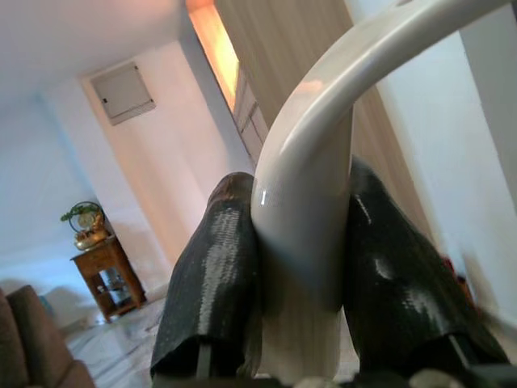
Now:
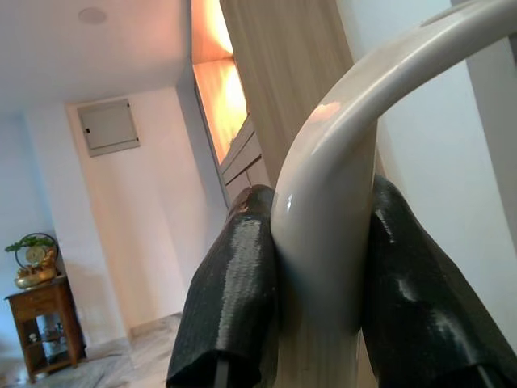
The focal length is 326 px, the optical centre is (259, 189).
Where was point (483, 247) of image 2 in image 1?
[472, 161]
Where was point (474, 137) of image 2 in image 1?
[456, 50]
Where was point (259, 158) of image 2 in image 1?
[256, 106]
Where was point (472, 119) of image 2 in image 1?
hidden
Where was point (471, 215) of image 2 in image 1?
[459, 131]
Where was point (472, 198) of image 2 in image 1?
[459, 114]
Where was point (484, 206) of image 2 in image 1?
[470, 121]
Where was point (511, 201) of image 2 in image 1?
[495, 112]
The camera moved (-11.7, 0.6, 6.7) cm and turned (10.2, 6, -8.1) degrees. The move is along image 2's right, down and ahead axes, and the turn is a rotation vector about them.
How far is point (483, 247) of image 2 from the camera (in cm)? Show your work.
In image 1: (472, 161)
Lens distortion: small
Without the rotation = (472, 161) rotated by (-10.2, -6, 8.1) degrees = (426, 245)
Disparity in x = 426 - 483 = -57 px
Pixels from centre = 426 - 259 = 167 px
Depth = (focal length * move right - pixels from centre * move ahead) / disparity = (326 * (-11.7) - 167 * 6.7) / (-57) = (-3814.2 - 1118.9) / (-57) = -4933.1 / (-57) = 86.5 cm
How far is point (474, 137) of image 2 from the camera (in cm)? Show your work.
In image 1: (456, 50)
Lens distortion: small
Without the rotation = (456, 50) rotated by (-10.2, -6, 8.1) degrees = (416, 143)
Disparity in x = 416 - 474 = -58 px
Pixels from centre = 416 - 259 = 157 px
Depth = (focal length * move right - pixels from centre * move ahead) / disparity = (326 * (-11.7) - 157 * 6.7) / (-58) = (-3814.2 - 1051.9) / (-58) = -4866.1 / (-58) = 83.9 cm
